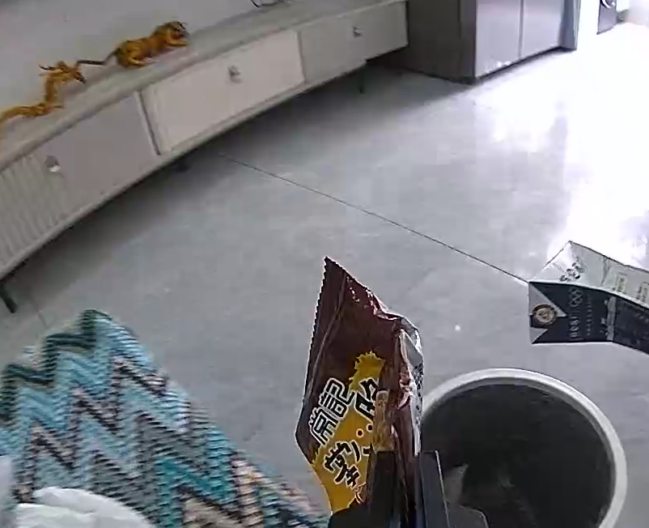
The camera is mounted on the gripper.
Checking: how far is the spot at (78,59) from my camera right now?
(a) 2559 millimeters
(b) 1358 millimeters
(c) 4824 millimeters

(b) 1358 millimeters

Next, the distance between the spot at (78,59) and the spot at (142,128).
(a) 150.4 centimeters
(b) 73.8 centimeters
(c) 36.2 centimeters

(c) 36.2 centimeters

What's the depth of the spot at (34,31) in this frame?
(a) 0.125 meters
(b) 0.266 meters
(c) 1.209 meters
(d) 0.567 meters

(c) 1.209 meters

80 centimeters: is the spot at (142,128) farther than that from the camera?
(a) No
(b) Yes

(b) Yes

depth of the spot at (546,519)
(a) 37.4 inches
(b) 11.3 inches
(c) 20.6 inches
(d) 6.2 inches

(c) 20.6 inches

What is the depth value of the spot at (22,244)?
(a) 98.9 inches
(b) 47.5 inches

(b) 47.5 inches

